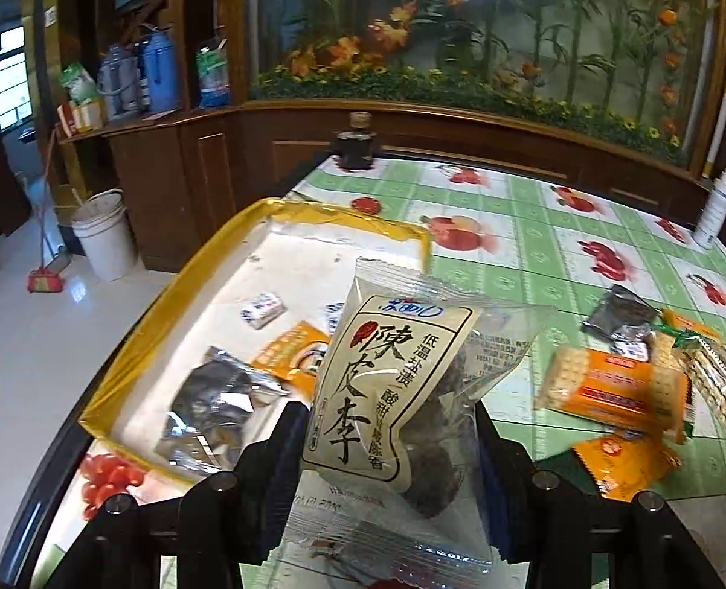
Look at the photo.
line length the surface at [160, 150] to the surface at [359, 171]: 110 cm
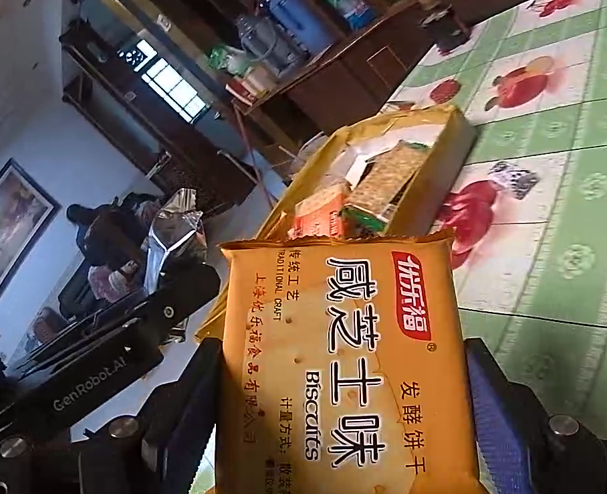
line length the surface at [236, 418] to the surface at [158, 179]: 469 cm
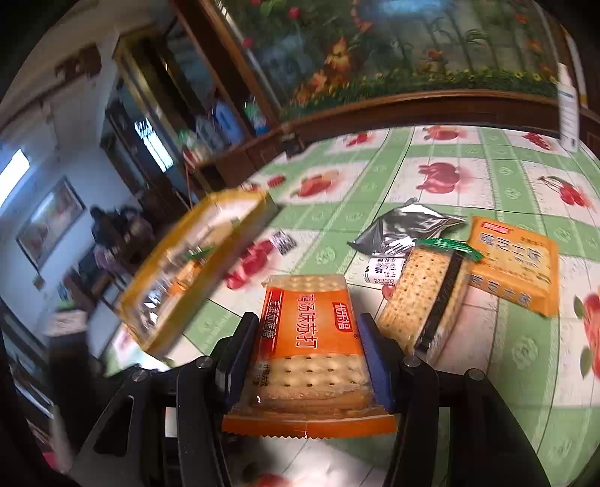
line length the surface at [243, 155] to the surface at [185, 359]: 148 cm
